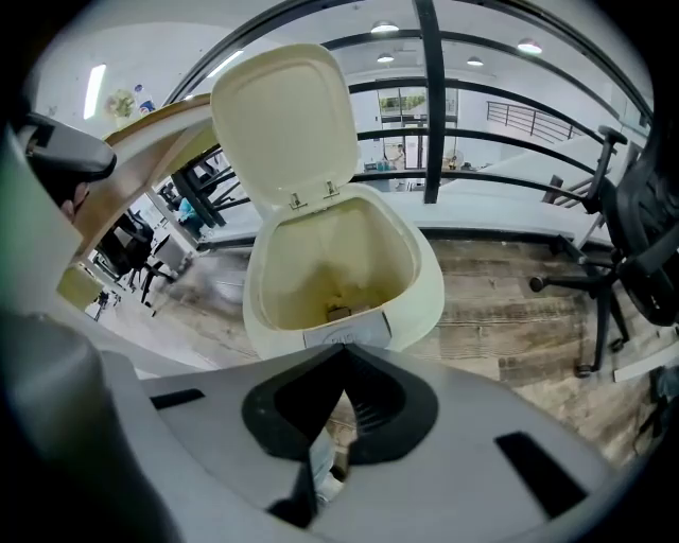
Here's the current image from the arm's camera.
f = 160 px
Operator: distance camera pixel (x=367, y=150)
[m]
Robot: 5.22 metres
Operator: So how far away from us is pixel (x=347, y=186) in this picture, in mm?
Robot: 265 millimetres
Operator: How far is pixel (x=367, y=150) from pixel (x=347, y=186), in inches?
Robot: 260 inches
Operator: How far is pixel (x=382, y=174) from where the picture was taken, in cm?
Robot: 62 centimetres
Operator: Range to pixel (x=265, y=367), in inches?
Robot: 3 inches
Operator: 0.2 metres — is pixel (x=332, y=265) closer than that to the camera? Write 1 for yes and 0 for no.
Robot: 0
